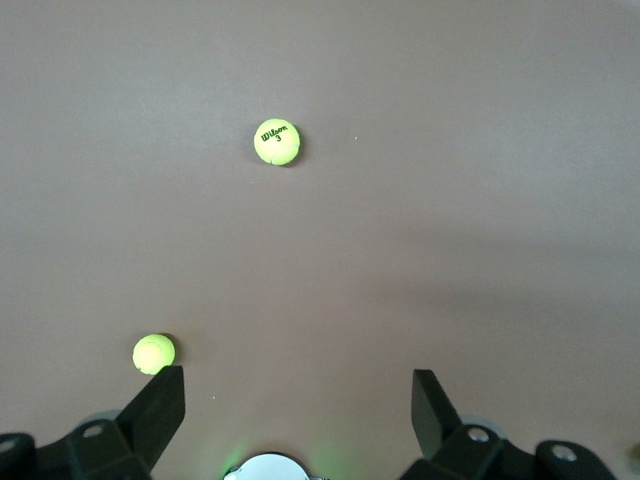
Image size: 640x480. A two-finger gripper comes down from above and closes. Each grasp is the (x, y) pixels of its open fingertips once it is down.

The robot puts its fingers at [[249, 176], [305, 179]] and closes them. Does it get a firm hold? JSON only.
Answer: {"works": false, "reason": "misses"}

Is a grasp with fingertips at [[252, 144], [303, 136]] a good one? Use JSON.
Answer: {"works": true}

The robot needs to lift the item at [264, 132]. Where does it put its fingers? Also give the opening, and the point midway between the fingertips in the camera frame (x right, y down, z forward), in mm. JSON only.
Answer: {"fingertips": [[268, 169], [288, 115]], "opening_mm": 86, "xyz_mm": [-68, -156, 594]}

